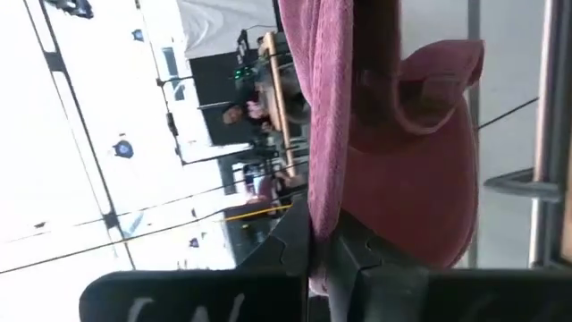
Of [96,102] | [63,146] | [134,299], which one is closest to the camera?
[134,299]

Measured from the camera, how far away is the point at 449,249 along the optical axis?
145 millimetres

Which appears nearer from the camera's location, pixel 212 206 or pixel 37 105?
pixel 37 105

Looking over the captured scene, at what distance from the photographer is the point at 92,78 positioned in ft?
10.622

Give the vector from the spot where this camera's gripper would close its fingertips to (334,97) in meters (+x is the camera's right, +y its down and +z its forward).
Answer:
(0.003, -0.038, -0.026)

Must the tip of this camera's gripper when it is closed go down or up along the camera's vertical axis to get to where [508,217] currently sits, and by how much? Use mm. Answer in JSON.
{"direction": "down", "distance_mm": 260}

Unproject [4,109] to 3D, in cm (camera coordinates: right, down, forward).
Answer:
(-238.3, -45.3, 240.2)

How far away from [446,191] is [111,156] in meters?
3.805

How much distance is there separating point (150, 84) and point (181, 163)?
100.3 cm

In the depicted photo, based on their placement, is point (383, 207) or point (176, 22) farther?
point (176, 22)

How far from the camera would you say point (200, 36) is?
3.800 meters

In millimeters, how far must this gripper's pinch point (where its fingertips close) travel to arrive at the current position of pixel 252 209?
2759

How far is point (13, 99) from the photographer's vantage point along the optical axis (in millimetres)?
2412

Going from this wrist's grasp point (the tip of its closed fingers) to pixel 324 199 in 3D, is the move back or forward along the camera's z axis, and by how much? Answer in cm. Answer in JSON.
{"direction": "back", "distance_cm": 2.5}

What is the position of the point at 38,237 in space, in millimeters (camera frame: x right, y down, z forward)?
(-2258, 667, 2589)

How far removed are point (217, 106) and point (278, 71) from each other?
1508 millimetres

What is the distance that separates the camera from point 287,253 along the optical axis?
0.214ft

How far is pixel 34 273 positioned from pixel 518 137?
143.84 inches

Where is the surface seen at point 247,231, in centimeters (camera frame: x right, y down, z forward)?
(-41.0, 67.1, 288.0)

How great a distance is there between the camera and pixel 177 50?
142.51 inches

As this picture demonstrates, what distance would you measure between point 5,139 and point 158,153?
1.323 meters

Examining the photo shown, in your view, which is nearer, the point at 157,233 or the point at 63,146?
the point at 63,146

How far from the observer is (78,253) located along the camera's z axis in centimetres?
271.5

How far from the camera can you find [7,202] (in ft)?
8.113

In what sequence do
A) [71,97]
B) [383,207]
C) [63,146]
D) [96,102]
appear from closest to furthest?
[383,207]
[71,97]
[63,146]
[96,102]

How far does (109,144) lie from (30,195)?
3.076ft

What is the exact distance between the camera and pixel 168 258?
3.320 meters
